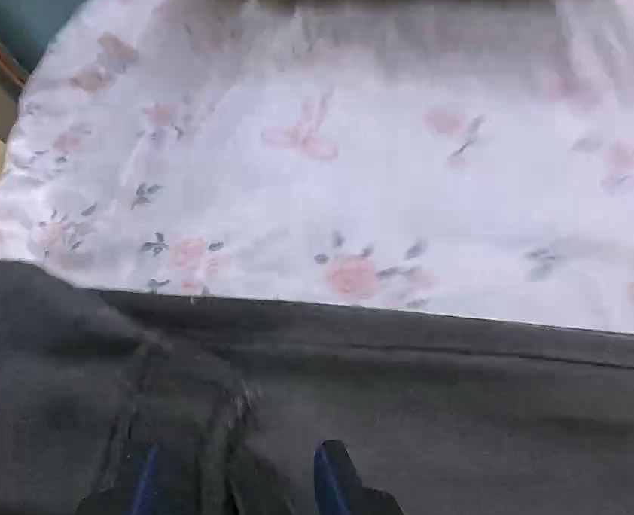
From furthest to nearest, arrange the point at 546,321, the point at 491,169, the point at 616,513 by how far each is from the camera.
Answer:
the point at 491,169 → the point at 546,321 → the point at 616,513

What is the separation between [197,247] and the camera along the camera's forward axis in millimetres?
232

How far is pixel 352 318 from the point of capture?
0.554 ft

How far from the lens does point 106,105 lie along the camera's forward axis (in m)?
0.323

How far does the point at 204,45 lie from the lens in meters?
0.328

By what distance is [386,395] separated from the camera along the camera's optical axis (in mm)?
159

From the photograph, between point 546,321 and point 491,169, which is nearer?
point 546,321

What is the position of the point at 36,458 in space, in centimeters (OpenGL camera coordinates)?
(-10.8, -7.6, -14.3)

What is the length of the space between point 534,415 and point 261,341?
0.345 feet

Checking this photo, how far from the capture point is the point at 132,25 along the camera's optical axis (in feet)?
1.174

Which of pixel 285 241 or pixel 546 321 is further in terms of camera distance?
pixel 285 241

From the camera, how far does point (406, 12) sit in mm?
299

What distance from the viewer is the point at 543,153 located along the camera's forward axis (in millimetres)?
220

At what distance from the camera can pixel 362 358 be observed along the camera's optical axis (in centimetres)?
16.2

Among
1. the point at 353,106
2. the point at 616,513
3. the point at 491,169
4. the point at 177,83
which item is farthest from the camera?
the point at 177,83

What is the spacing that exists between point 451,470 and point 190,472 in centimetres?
9.2

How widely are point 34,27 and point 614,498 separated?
1.766ft

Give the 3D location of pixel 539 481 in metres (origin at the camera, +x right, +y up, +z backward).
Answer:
(0.081, -0.072, -0.134)

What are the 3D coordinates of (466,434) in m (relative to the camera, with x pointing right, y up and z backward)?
(0.054, -0.059, -0.148)

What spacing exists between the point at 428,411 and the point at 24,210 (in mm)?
294

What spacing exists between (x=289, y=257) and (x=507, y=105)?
0.503 ft

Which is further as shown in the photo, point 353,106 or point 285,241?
point 353,106

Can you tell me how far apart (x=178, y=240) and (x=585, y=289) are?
20.0 centimetres
